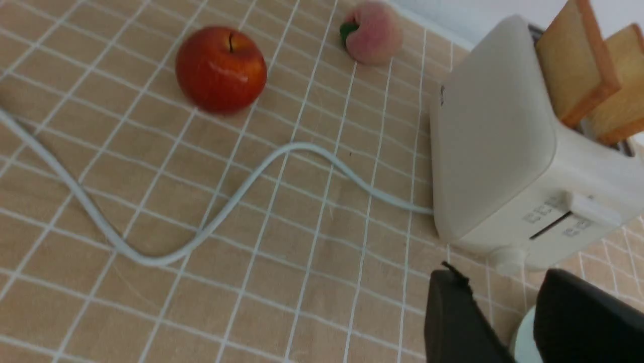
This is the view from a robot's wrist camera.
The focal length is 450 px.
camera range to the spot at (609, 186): 37 centimetres
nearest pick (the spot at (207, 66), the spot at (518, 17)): The spot at (207, 66)
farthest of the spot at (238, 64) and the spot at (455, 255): The spot at (455, 255)
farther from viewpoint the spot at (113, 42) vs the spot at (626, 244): The spot at (626, 244)
